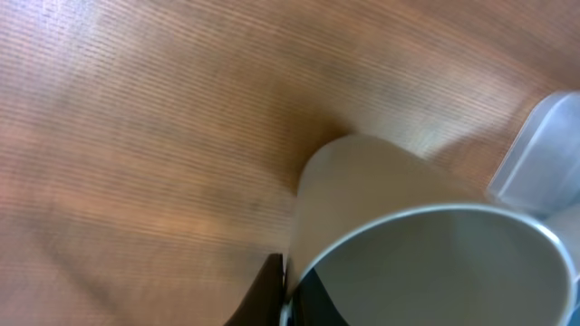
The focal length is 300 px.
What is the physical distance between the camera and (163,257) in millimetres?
152

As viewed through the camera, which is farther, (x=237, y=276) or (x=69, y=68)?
(x=237, y=276)

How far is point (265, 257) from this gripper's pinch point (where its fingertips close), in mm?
77

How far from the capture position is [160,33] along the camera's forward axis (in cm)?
11.6

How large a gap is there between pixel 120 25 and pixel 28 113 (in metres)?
0.050

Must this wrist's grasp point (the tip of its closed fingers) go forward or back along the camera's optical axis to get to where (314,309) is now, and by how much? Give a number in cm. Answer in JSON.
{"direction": "back", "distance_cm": 3.5}

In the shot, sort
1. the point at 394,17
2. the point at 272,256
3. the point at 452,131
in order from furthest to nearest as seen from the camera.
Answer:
1. the point at 452,131
2. the point at 394,17
3. the point at 272,256

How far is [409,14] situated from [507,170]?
11.9 cm

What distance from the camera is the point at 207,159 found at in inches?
5.47

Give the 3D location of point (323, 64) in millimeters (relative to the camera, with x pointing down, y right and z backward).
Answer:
(-46, 15, -136)

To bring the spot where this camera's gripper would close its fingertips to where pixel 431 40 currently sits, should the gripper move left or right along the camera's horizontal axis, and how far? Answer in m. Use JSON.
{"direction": "right", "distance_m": 0.071}

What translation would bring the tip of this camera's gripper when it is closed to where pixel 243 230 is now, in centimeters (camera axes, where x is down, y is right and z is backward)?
(0.2, -2.5, -6.3)

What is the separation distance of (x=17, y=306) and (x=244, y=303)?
0.151 m

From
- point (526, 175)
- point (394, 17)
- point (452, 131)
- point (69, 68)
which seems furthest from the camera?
point (526, 175)

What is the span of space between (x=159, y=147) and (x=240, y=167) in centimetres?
3.8

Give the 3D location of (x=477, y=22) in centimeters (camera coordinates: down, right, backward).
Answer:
(-7.2, 9.5, -14.8)

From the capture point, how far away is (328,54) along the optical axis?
0.444ft

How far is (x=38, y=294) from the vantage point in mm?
143

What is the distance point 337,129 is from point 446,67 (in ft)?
0.218

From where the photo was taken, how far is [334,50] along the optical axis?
0.135 metres

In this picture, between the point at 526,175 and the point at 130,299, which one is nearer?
the point at 130,299

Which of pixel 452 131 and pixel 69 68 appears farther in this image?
pixel 452 131

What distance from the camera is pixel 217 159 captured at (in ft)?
0.460

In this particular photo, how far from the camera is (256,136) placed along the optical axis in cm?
14.1

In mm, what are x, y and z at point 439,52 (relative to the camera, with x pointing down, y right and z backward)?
(-57, 76, -149)

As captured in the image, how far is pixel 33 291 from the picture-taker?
0.464ft

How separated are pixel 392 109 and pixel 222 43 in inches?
3.55
